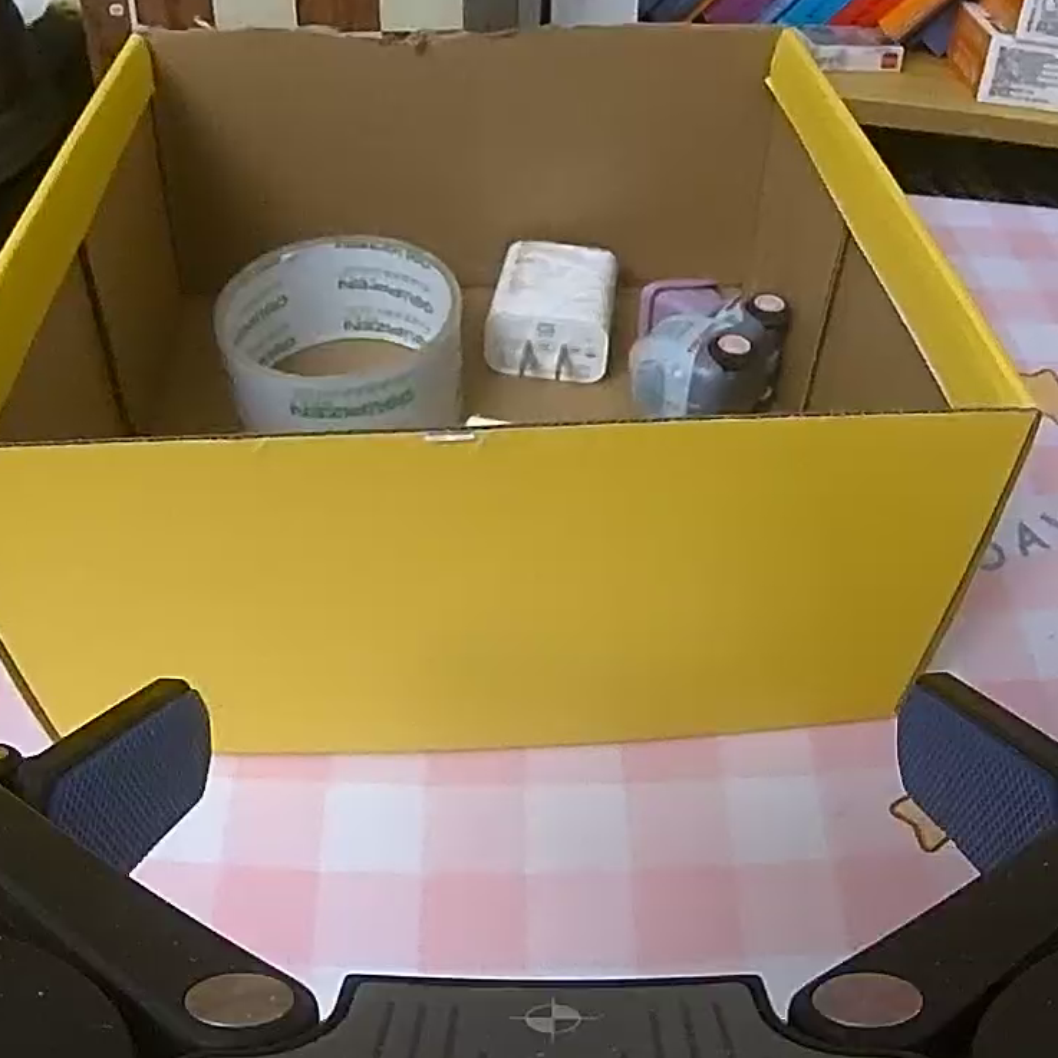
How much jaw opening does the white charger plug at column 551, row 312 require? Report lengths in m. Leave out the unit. 0.043
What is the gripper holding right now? The gripper isn't holding anything; its jaws are open.
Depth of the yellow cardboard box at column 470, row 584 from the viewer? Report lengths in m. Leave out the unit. 0.228
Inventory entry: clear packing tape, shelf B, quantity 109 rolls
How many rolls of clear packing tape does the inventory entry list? 109 rolls
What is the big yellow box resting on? The yellow box is on a pink and white checked surface.
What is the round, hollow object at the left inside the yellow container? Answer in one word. Tape
